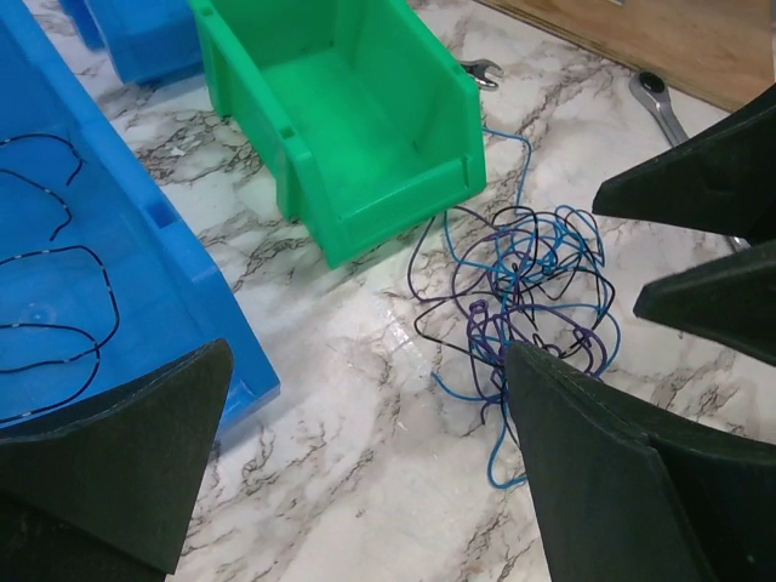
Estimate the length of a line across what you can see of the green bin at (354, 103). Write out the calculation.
Physical size ≈ 13.2 cm
Edges: (250, 140), (438, 42)
Size in pixels = √((438 - 250)² + (140 - 42)²) = 212 px
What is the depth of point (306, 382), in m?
0.270
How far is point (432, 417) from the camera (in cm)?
27.8
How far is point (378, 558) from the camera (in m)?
0.244
